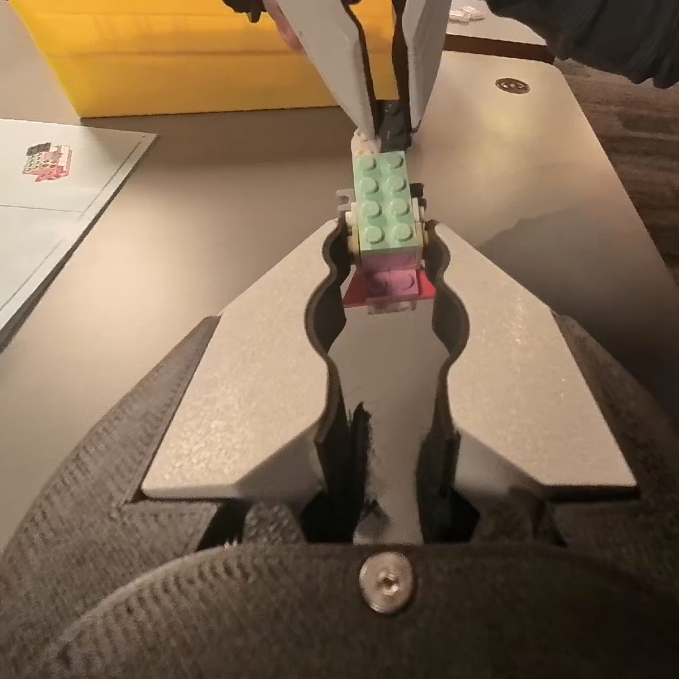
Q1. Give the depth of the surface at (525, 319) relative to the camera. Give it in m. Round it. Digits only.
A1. 0.09

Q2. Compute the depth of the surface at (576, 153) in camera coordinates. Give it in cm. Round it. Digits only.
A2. 34

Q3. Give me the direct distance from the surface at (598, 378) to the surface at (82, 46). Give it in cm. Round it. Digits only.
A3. 37

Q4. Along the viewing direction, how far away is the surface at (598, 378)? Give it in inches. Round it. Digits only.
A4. 3

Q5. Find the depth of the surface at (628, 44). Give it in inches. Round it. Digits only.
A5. 9

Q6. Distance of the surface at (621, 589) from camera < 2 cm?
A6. nope

